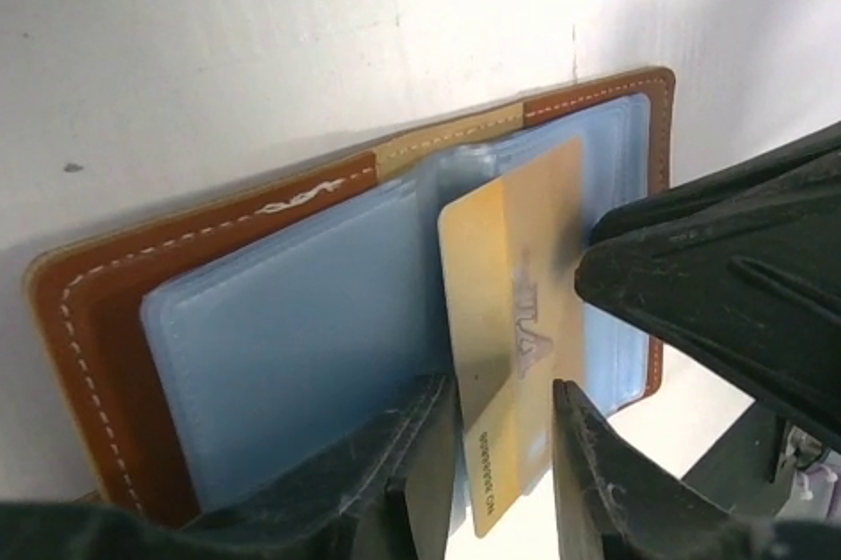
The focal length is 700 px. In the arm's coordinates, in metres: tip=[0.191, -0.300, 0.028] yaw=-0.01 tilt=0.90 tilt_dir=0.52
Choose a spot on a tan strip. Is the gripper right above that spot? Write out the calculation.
Tan strip: at (402, 152)
Going straight down, the gripper lands at: (482, 375)
Error right in the image: about -0.008 m
Error up in the image: about 0.049 m
Image right, in the arm's axes = (cos(yaw), sin(yaw)) = (cos(-0.01), sin(-0.01)) = (1.000, -0.010)
Image up, in the arm's axes = (-sin(yaw), cos(yaw)) = (0.010, 1.000)
Move = error right * image right + error up * image up = -0.008 * (1.000, -0.010) + 0.049 * (0.010, 1.000) = (-0.008, 0.049) m
Goal = tip + move = (0.191, -0.300) + (-0.008, 0.049) = (0.183, -0.251) m
Distance to move = sqrt((-0.008)^2 + 0.049^2) = 0.050 m
Lined up (within 0.02 m)? 0.050 >= 0.02, so no
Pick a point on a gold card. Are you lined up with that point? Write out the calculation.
Gold card: at (512, 233)
Going straight down, the gripper lands at: (482, 375)
Error right in the image: about 0.016 m
Error up in the image: about 0.027 m
Image right, in the arm's axes = (cos(yaw), sin(yaw)) = (cos(-0.01), sin(-0.01)) = (1.000, -0.010)
Image up, in the arm's axes = (-sin(yaw), cos(yaw)) = (0.010, 1.000)
Move = error right * image right + error up * image up = 0.016 * (1.000, -0.010) + 0.027 * (0.010, 1.000) = (0.016, 0.027) m
Goal = tip + move = (0.191, -0.300) + (0.016, 0.027) = (0.207, -0.273) m
Distance to move = sqrt(0.016^2 + 0.027^2) = 0.031 m
Lined up (within 0.02 m)? 0.031 >= 0.02, so no
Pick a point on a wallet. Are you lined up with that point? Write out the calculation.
Wallet: at (86, 287)
Going straight down, the gripper lands at: (482, 375)
Error right in the image: about -0.066 m
Error up in the image: about 0.041 m
Image right, in the arm's axes = (cos(yaw), sin(yaw)) = (cos(-0.01), sin(-0.01)) = (1.000, -0.010)
Image up, in the arm's axes = (-sin(yaw), cos(yaw)) = (0.010, 1.000)
Move = error right * image right + error up * image up = -0.066 * (1.000, -0.010) + 0.041 * (0.010, 1.000) = (-0.066, 0.042) m
Goal = tip + move = (0.191, -0.300) + (-0.066, 0.042) = (0.125, -0.258) m
Distance to move = sqrt((-0.066)^2 + 0.042^2) = 0.078 m
Lined up (within 0.02 m)? 0.078 >= 0.02, so no
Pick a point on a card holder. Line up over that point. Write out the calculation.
Card holder: at (285, 344)
Going straight down, the gripper lands at: (482, 375)
Error right in the image: about -0.040 m
Error up in the image: about 0.023 m
Image right, in the arm's axes = (cos(yaw), sin(yaw)) = (cos(-0.01), sin(-0.01)) = (1.000, -0.010)
Image up, in the arm's axes = (-sin(yaw), cos(yaw)) = (0.010, 1.000)
Move = error right * image right + error up * image up = -0.040 * (1.000, -0.010) + 0.023 * (0.010, 1.000) = (-0.040, 0.023) m
Goal = tip + move = (0.191, -0.300) + (-0.040, 0.023) = (0.151, -0.277) m
Distance to move = sqrt((-0.040)^2 + 0.023^2) = 0.046 m
Lined up before moving (within 0.02 m)? 0.046 >= 0.02, so no
